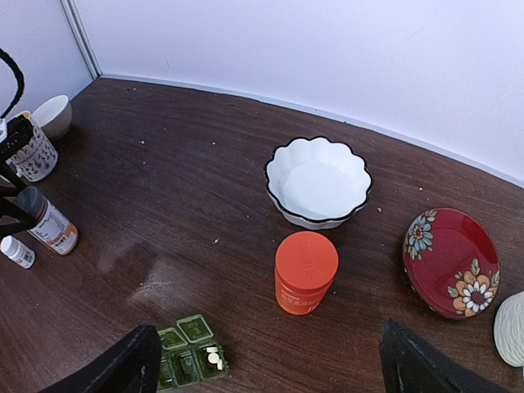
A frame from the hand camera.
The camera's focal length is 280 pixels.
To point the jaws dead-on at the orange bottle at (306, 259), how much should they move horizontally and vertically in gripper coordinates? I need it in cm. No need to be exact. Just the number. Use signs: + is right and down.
3, 5
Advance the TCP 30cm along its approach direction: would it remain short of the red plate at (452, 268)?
No
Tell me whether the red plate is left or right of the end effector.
right
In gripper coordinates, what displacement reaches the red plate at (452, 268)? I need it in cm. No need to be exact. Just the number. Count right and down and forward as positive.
24, 12, 17
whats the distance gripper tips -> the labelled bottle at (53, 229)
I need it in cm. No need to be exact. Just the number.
35
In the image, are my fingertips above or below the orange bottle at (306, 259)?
Below
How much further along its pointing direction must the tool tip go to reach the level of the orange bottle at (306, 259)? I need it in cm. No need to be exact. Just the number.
12
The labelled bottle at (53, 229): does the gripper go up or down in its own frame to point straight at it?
down
